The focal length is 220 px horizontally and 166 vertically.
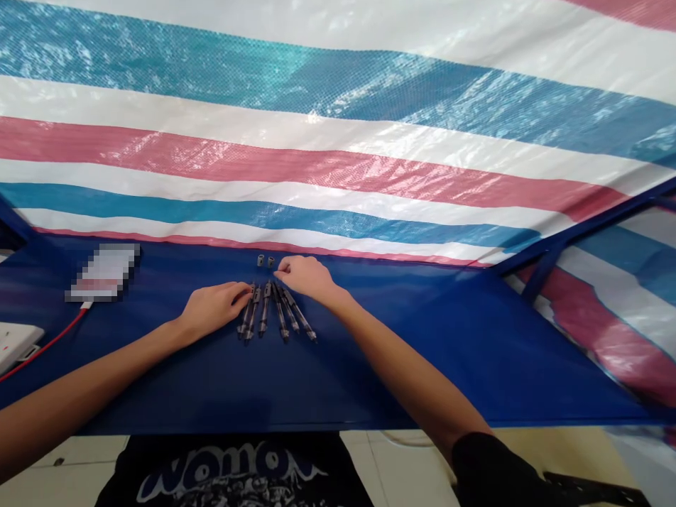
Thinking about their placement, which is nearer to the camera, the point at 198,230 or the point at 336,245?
the point at 198,230

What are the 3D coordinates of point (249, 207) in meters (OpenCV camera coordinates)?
(-0.167, -0.118, 0.407)

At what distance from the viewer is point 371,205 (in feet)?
1.468

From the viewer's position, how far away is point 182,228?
40.9cm

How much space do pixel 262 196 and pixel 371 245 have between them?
291 millimetres

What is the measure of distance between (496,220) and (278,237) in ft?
1.515

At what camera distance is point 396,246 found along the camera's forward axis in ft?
1.878

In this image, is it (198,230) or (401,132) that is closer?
(401,132)

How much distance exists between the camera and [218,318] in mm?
285

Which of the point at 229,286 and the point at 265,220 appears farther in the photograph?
the point at 265,220

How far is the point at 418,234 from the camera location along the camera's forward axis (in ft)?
1.768

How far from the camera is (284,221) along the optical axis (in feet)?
1.445

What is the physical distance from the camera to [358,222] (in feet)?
1.575

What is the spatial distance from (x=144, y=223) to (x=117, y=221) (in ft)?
0.167

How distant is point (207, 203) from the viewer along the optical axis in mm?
366

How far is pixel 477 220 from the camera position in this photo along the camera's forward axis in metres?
0.555

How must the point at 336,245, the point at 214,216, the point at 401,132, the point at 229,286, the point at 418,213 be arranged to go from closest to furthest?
the point at 229,286, the point at 401,132, the point at 214,216, the point at 418,213, the point at 336,245

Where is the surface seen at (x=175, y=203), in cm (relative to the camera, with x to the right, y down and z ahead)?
(-28.3, -12.0, 34.0)

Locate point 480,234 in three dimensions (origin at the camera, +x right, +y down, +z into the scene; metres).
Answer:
(0.313, -0.058, 0.623)

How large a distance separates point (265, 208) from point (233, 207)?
62 millimetres

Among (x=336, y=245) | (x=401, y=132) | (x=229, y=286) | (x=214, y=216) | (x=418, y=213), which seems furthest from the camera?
(x=336, y=245)

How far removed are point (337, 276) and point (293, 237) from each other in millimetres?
227

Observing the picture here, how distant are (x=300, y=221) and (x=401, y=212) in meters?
0.188
